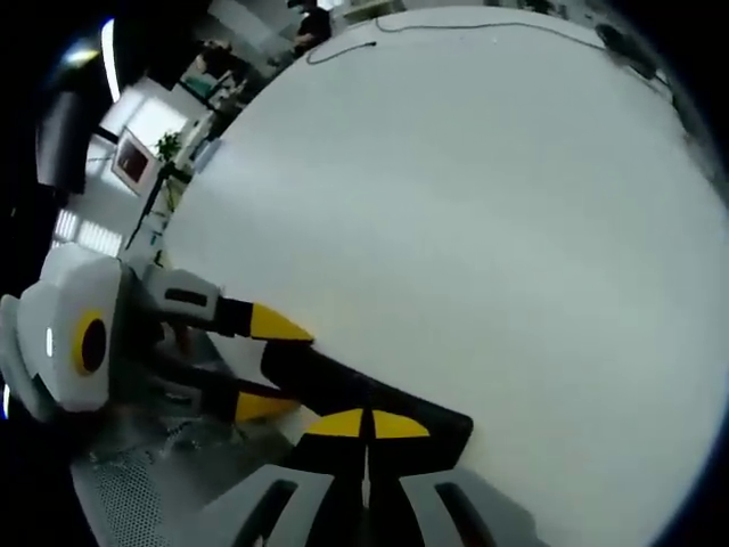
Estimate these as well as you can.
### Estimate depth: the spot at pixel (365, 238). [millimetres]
Around 172 millimetres.

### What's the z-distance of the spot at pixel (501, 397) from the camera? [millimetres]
Around 106 millimetres.

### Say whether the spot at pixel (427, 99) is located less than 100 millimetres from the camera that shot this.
No.

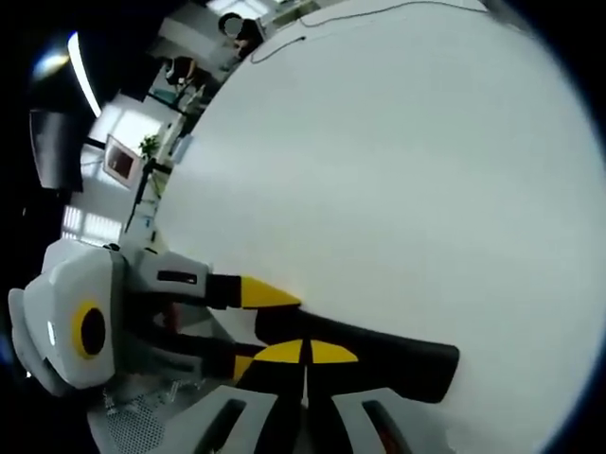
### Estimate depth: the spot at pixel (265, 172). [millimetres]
Around 221 millimetres.

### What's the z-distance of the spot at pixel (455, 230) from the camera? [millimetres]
Around 99 millimetres.

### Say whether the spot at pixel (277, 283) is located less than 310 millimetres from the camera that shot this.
Yes.

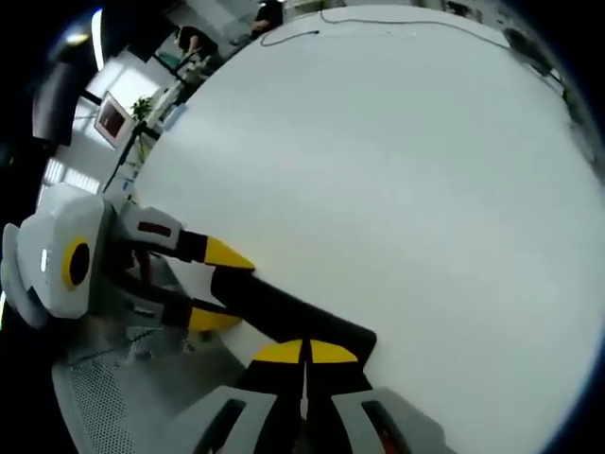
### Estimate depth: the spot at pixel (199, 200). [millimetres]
Around 242 millimetres.

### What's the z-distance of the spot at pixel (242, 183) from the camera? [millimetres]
Around 213 millimetres.

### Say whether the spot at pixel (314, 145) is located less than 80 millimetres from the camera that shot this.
No.

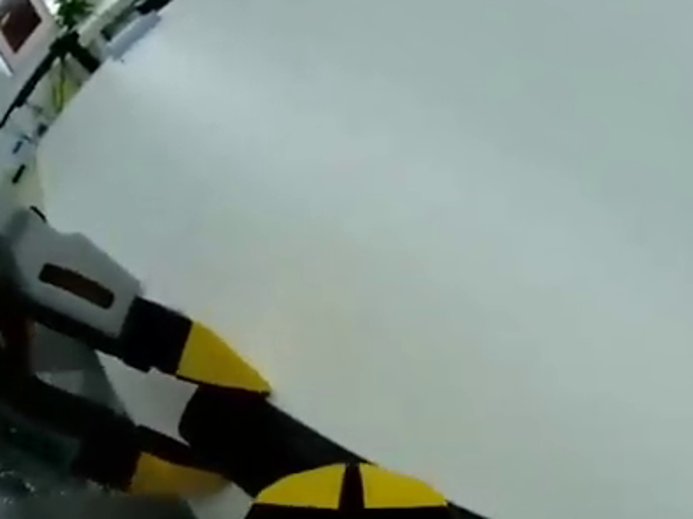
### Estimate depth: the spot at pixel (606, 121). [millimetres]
Around 155 millimetres.

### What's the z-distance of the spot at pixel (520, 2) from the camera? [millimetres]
Around 220 millimetres.

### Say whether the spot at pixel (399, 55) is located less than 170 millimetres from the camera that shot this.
No.

